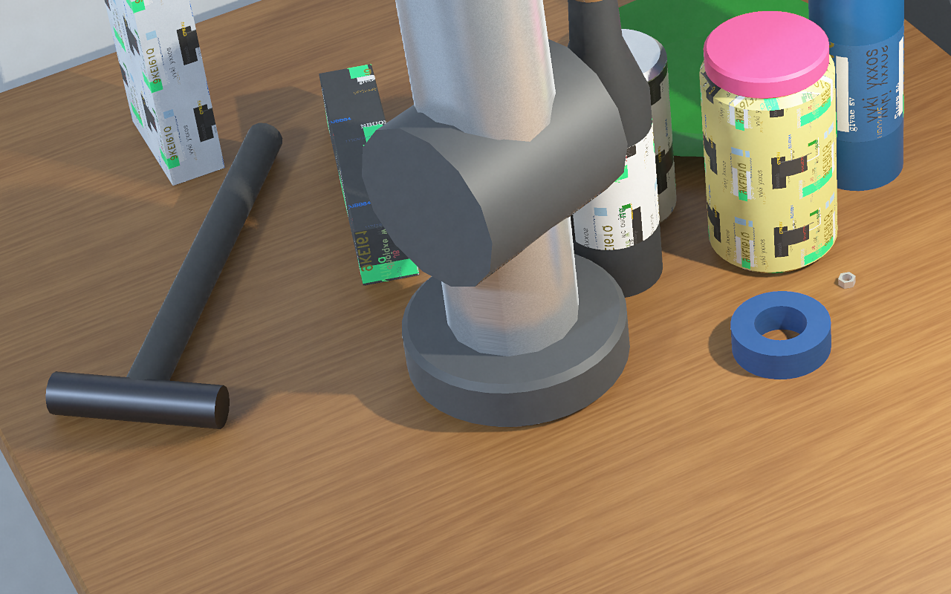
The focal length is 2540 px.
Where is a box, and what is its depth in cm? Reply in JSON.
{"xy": [348, 138], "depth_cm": 169.5}
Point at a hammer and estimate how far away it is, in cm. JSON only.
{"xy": [177, 317], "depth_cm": 160.4}
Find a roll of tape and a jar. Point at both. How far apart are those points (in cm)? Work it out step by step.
Roll of tape: pixel (781, 353), depth ≈ 152.6 cm
Jar: pixel (770, 141), depth ≈ 154.0 cm
Gap across the image ≈ 12.8 cm
Depth gap = 154.0 - 152.6 = 1.4 cm
Straight-line distance = √(gap across the image² + depth gap²) = √(12.8² + 1.4²) = 12.9 cm
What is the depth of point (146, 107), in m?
1.740
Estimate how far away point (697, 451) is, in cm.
149.6
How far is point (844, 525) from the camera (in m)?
1.437
